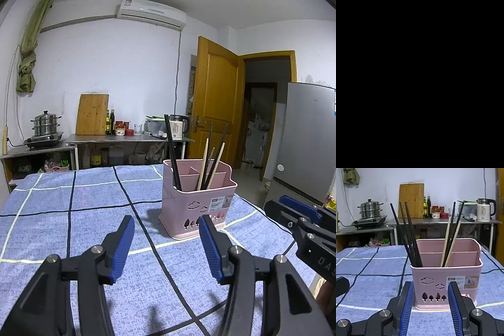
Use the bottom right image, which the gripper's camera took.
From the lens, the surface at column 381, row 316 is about 7.4 centimetres away.
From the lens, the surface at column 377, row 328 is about 6.4 centimetres away.
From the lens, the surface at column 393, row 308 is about 8.5 centimetres away.
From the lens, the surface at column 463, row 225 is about 156.9 centimetres away.
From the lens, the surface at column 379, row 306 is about 32.4 centimetres away.
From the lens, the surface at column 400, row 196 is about 167.3 centimetres away.
